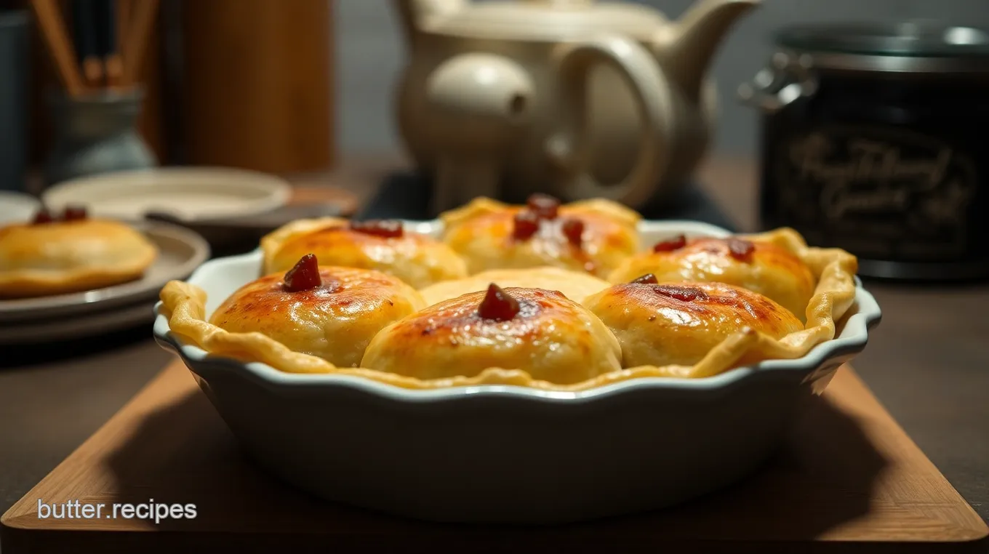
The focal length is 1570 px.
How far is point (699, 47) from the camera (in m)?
1.005
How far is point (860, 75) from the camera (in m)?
0.878
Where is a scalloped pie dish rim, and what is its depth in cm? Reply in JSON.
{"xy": [401, 394], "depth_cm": 54.1}
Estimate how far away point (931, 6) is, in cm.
136.6
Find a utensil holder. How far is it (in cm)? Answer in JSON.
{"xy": [96, 136], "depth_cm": 110.1}
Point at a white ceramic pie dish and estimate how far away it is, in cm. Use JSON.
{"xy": [510, 424], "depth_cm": 54.2}
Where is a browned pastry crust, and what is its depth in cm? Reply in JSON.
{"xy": [715, 362], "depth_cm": 56.0}
